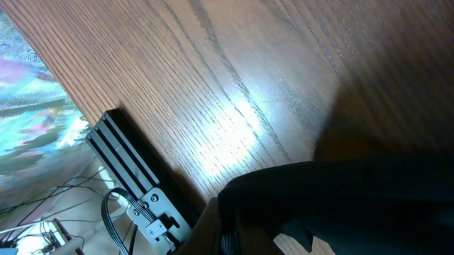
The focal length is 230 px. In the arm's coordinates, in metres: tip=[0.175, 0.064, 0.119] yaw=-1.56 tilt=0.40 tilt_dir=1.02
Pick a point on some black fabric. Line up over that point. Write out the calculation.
Black fabric: pixel (372, 204)
Where the gripper would land: (276, 132)
Error right in the picture ≈ 0.084 m
Error up in the picture ≈ -0.048 m
Picture right, in the arm's axes = (cos(yaw), sin(yaw)) = (cos(-1.56), sin(-1.56)) = (0.011, -1.000)
Picture up, in the arm's axes = (-sin(yaw), cos(yaw)) = (1.000, 0.011)
Move = error right * picture right + error up * picture up = 0.084 * (0.011, -1.000) + (-0.048) * (1.000, 0.011) = (-0.047, -0.085) m
New position = tip + move = (0.175, 0.064) + (-0.047, -0.085) = (0.128, -0.021) m
Length of the move = sqrt((-0.047)^2 + (-0.085)^2) = 0.097 m
Lined up before moving (within 0.02 m)? 0.097 >= 0.02, so no
